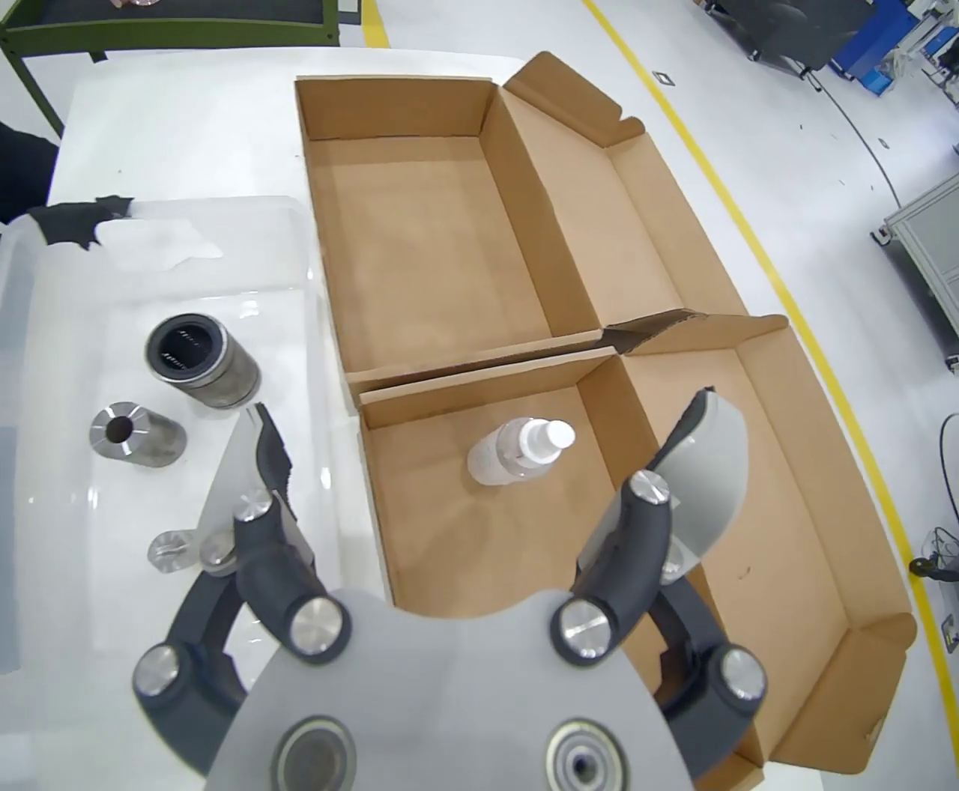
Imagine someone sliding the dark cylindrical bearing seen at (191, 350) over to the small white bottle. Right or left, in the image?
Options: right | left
right

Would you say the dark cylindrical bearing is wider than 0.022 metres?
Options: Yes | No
Yes

